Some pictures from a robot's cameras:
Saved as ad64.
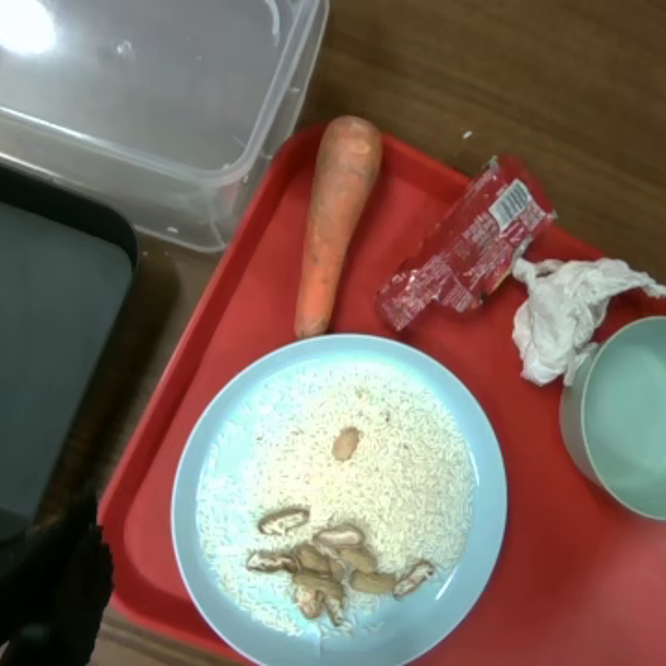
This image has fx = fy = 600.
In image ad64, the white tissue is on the right.
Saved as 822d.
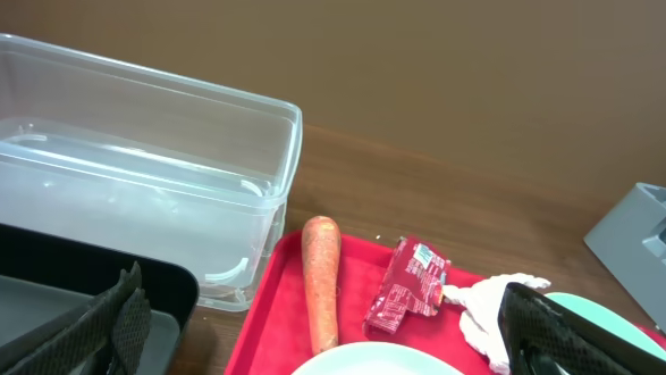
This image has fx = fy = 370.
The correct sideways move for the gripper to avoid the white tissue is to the left.
